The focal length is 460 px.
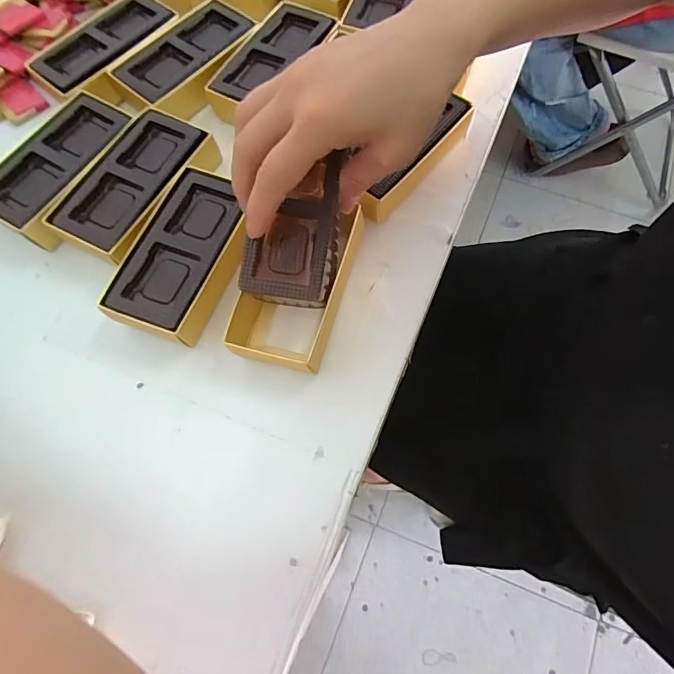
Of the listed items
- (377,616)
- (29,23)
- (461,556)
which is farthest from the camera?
(377,616)

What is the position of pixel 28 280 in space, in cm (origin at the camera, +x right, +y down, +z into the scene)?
(-21.3, -4.3, 35.3)

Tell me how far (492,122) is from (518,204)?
855mm

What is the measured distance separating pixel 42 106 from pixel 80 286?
0.174 metres

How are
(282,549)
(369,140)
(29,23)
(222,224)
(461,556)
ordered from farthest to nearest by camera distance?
(461,556)
(29,23)
(222,224)
(282,549)
(369,140)

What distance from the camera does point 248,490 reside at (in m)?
0.295

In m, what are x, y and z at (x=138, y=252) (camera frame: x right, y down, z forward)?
(-0.124, -0.057, 0.313)

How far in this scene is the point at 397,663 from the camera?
2.840 feet

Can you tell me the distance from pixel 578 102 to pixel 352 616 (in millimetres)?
1117

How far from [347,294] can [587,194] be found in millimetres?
1048

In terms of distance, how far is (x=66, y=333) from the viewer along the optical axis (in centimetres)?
33.9

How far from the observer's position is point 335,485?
0.288 metres

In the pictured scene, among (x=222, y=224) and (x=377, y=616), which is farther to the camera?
(x=377, y=616)

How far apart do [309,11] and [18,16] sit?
24.7 centimetres

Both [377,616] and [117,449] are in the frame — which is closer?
[117,449]

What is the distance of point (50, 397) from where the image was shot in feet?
1.068

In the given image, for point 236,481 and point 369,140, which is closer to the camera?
point 369,140

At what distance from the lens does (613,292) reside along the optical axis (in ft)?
1.287

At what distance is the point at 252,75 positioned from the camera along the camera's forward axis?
14.33 inches

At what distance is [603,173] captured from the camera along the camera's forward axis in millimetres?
1053

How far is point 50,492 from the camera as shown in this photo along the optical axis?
0.981 ft

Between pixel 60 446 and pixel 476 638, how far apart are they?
0.871 meters

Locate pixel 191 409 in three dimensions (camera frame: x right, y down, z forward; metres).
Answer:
(-0.088, 0.043, 0.312)
